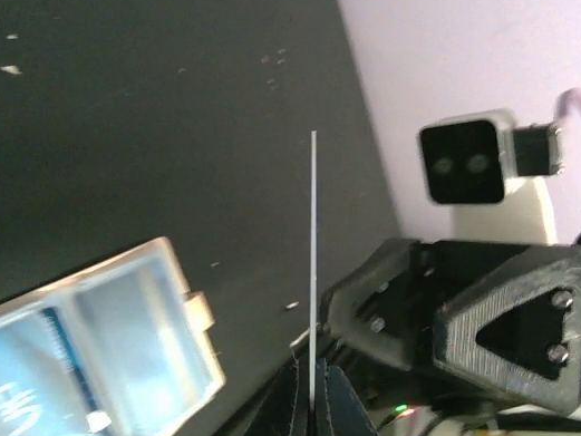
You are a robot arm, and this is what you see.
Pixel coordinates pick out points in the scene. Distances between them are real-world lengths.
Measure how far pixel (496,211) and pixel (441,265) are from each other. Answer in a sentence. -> I'd say 0.040 meters.
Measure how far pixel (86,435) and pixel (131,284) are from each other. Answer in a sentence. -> I'd say 0.074 meters.
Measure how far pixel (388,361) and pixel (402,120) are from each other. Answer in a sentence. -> I'd say 0.560 meters.
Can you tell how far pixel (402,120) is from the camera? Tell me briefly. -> About 0.692 meters from the camera.
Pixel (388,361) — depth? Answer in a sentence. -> That's 0.193 meters.
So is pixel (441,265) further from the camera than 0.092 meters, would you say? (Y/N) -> Y.
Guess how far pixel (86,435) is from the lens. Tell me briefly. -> 0.199 meters or so.
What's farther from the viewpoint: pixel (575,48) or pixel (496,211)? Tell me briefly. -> pixel (575,48)
